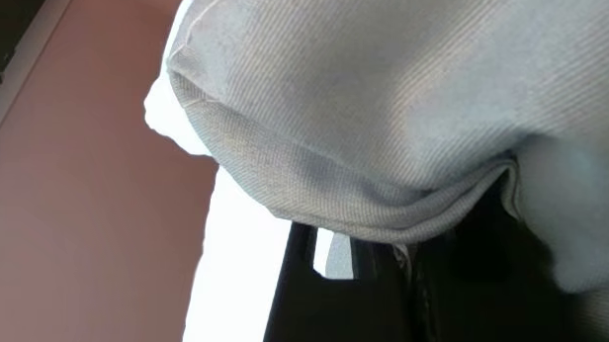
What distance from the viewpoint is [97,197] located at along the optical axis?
232.4cm

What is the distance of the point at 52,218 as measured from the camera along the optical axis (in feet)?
7.195

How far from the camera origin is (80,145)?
2386 mm

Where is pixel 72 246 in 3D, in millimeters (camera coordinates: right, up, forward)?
(-762, -246, 2182)

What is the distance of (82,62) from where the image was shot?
2575mm

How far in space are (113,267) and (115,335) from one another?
0.231 m

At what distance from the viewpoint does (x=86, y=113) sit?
247.5 centimetres

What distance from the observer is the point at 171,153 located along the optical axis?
8.322ft

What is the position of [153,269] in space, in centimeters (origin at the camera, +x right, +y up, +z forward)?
(-52.3, -34.1, 231.0)

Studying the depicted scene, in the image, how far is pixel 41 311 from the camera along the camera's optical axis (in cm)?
202.8

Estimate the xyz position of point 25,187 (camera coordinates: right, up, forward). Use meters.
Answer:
(-0.928, -0.050, 2.193)

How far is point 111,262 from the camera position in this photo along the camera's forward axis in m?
2.231

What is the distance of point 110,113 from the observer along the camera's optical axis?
2.535 m
